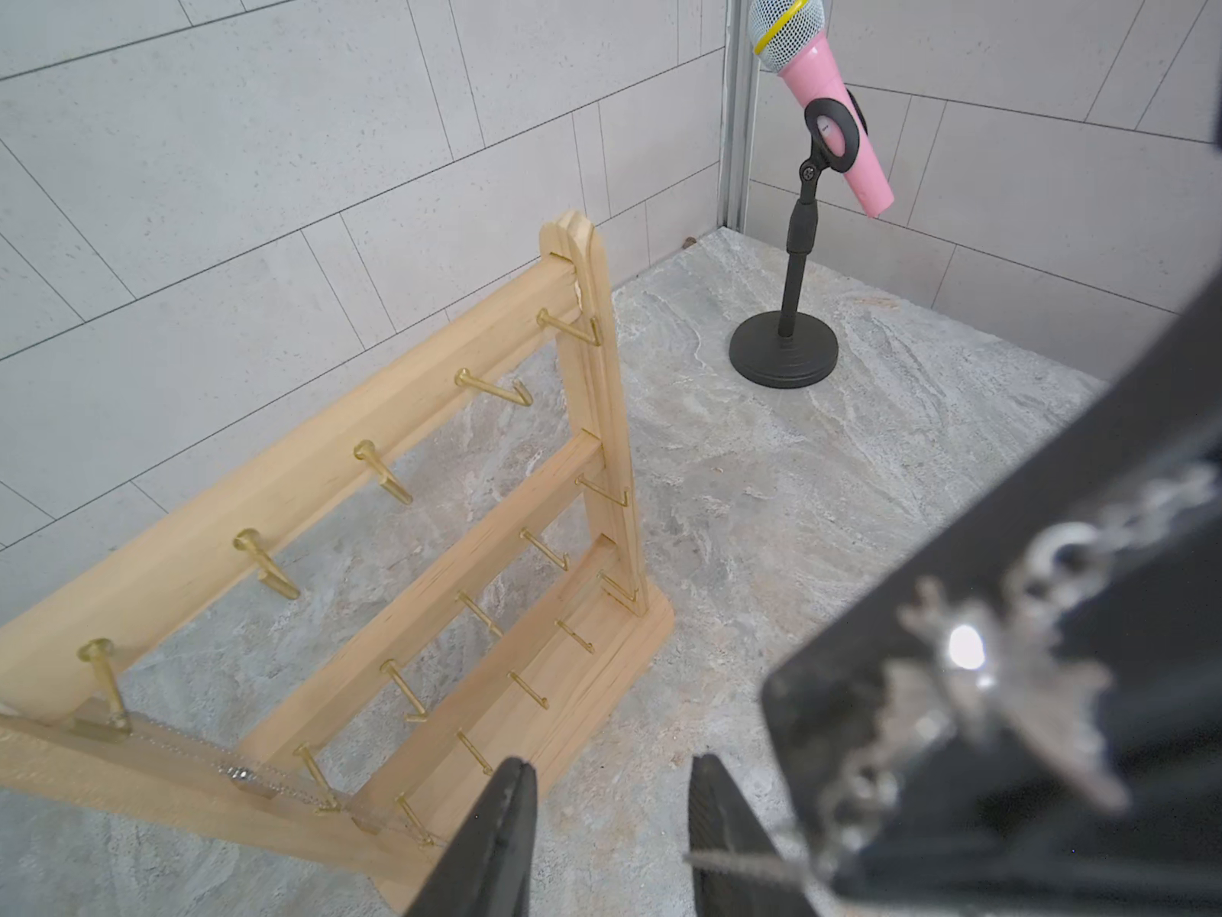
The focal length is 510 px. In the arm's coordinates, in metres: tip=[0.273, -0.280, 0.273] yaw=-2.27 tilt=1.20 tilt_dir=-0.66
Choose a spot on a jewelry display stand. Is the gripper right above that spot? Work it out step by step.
Jewelry display stand: pixel (297, 484)
Spot straight below the gripper: (664, 905)
Offset right in the picture ≈ -0.094 m
Offset up in the picture ≈ 0.076 m
Picture right, in the arm's axes = (cos(yaw), sin(yaw)) = (cos(-2.27), sin(-2.27)) = (-0.644, -0.765)
Picture up, in the arm's axes = (-sin(yaw), cos(yaw)) = (0.765, -0.644)
Move = offset right × picture right + offset up × picture up = -0.094 × (-0.644, -0.765) + 0.076 × (0.765, -0.644) = (0.119, 0.023) m
Goal = tip + move = (0.273, -0.280) + (0.119, 0.023) = (0.392, -0.257) m
Length of the move = √(0.119² + 0.023²) = 0.121 m
Lined up (within 0.02 m)? 0.121 ≥ 0.02, so no
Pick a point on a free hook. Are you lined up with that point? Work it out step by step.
Free hook: pixel (489, 387)
Spot straight below the gripper: (664, 905)
Offset right in the picture ≈ -0.044 m
Offset up in the picture ≈ 0.120 m
Picture right, in the arm's axes = (cos(yaw), sin(yaw)) = (cos(-2.27), sin(-2.27)) = (-0.644, -0.765)
Picture up, in the arm's axes = (-sin(yaw), cos(yaw)) = (0.765, -0.644)
Move = offset right × picture right + offset up × picture up = -0.044 × (-0.644, -0.765) + 0.120 × (0.765, -0.644) = (0.120, -0.044) m
Goal = tip + move = (0.273, -0.280) + (0.120, -0.044) = (0.393, -0.324) m
Length of the move = √(0.120² + (-0.044)²) = 0.128 m
Lined up (within 0.02 m)? 0.128 ≥ 0.02, so no
